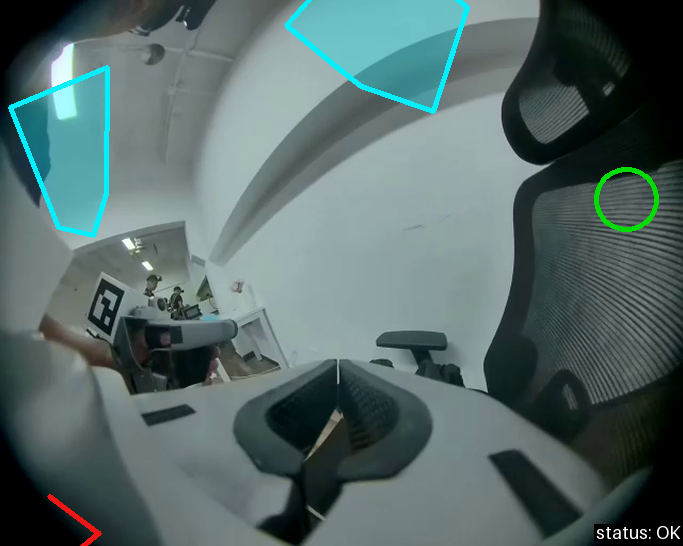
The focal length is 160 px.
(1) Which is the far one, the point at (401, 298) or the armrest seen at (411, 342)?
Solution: point at (401, 298)
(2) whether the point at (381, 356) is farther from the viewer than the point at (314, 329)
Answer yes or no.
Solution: no
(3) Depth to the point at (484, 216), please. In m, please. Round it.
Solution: 0.35
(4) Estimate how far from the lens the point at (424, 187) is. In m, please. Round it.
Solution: 0.43
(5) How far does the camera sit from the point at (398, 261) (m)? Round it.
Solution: 0.54
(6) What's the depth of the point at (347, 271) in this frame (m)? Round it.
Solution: 0.68
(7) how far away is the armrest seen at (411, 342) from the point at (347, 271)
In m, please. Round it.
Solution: 0.37
